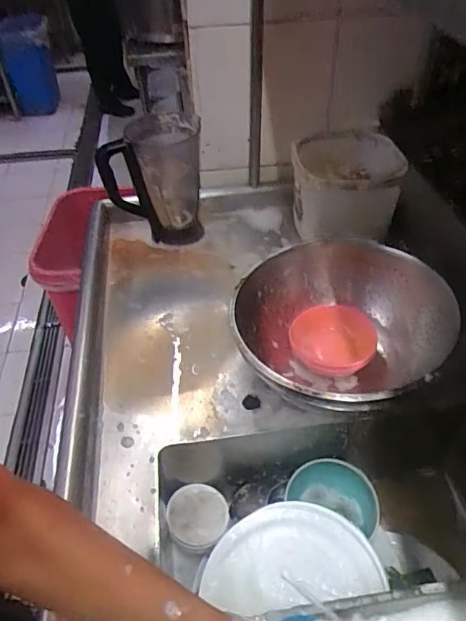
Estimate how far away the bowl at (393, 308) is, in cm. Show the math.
Edges: (229, 324), (461, 324)
Physical span ≈ 36.8 cm
Apparent span = 461 - 229 = 232 px
Focal length ≈ 500 px
Distance from the camera = focal length * physical span / apparent span = 500 * 36.8 / 232 = 79.3 cm
